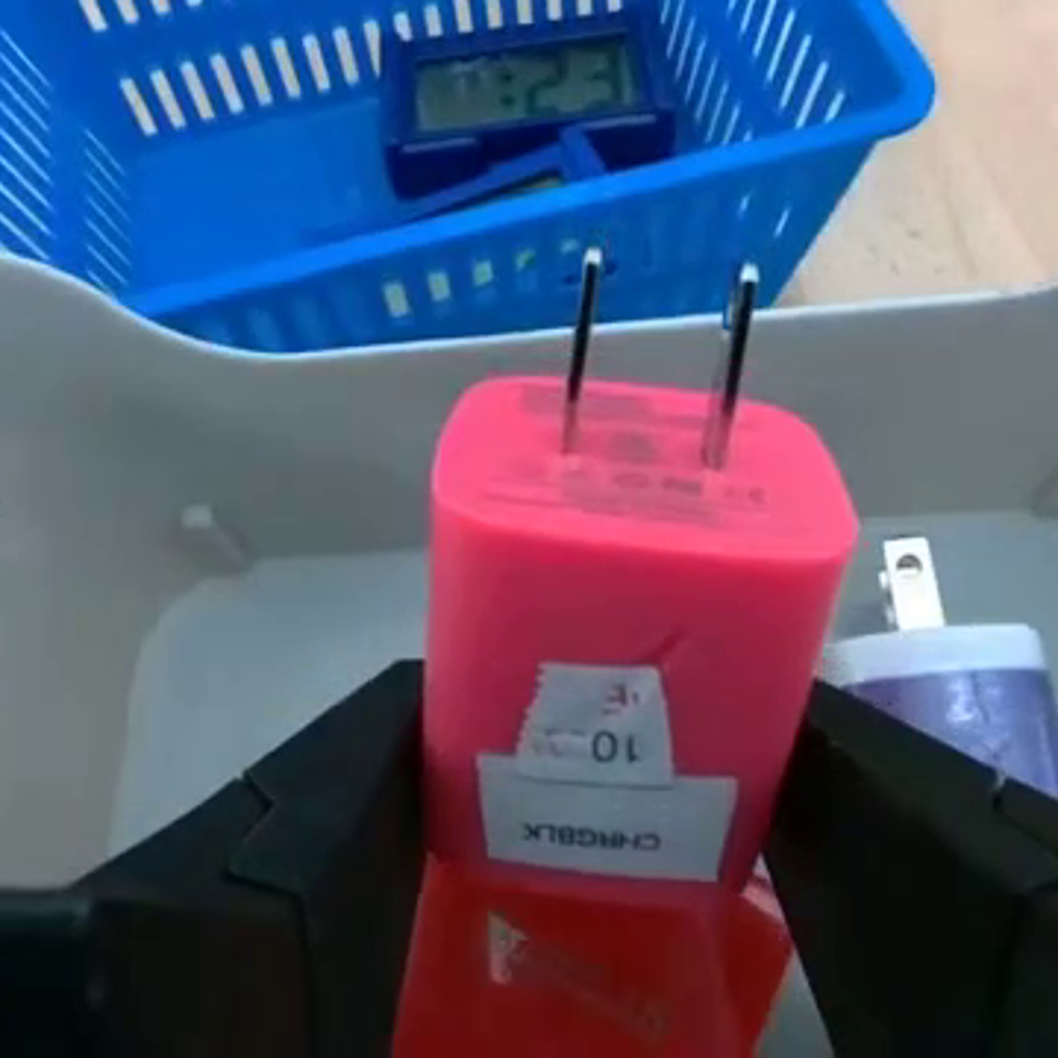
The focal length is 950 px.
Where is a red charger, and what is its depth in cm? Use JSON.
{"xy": [642, 509], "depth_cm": 7.2}
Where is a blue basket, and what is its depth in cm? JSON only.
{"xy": [151, 145], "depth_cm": 21.5}
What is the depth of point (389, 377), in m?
0.13
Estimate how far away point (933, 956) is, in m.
0.07
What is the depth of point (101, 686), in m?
0.16
